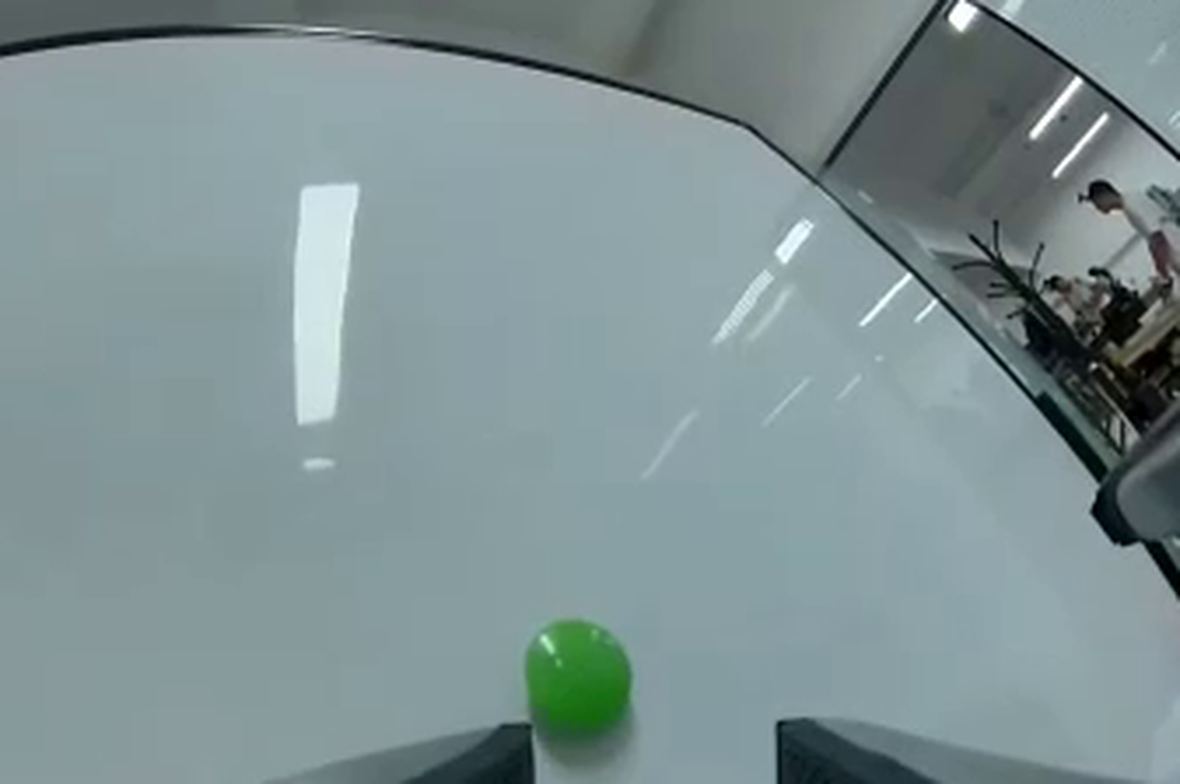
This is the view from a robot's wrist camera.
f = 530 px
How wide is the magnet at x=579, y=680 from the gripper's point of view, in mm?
28
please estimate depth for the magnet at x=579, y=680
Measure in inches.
5.2
